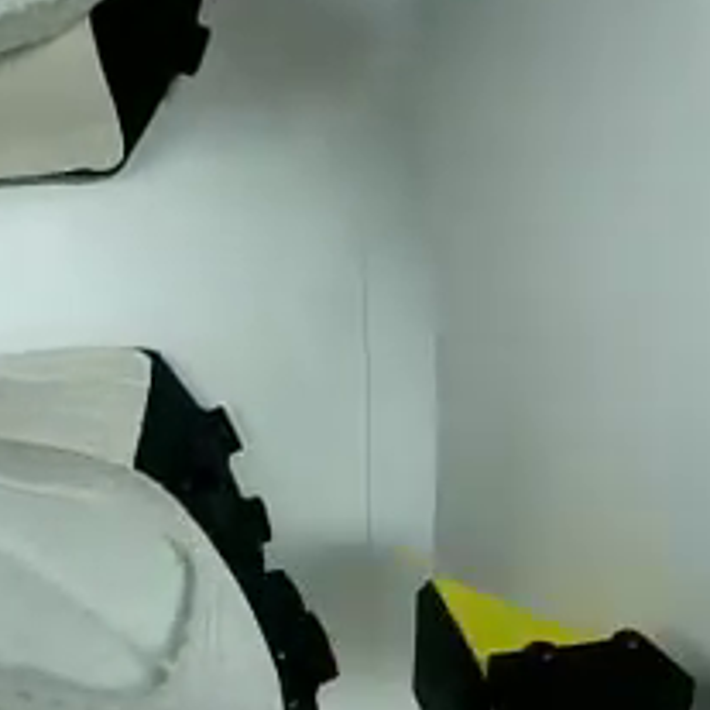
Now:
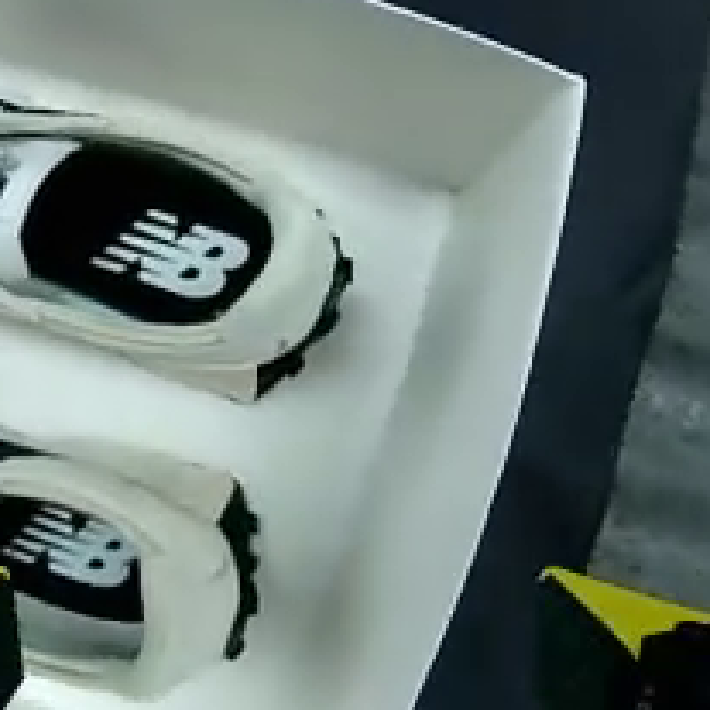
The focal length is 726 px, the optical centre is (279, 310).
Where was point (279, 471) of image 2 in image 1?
[242, 299]
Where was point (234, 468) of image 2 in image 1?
[141, 331]
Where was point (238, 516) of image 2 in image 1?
[186, 427]
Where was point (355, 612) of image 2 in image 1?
[570, 552]
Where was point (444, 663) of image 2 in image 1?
hidden
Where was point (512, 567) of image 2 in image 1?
out of view
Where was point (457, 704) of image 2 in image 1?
hidden
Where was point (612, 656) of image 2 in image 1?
on the gripper
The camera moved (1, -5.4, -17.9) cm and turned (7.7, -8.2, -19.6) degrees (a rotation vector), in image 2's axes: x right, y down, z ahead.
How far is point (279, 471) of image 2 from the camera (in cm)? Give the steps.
In image 1: (242, 299)
Lens distortion: small
With the camera's turn undone = (242, 299) rotated by (-7.7, 8.2, 19.6) degrees = (334, 401)
Shift in y = 401 - 471 = -70 px
Pixels from centre = 401 - 310 = 91 px
Depth = (focal length · move down - pixels from centre · move ahead) / shift = (726 · (-5.4) - 91 · (-17.9)) / (-70) = (-3920.4 - (-1628.9)) / (-70) = -2291.5 / (-70) = 32.7 cm
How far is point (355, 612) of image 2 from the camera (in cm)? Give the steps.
In image 1: (570, 552)
Lens distortion: too large to triangulate
Depth ≈ 26.6 cm
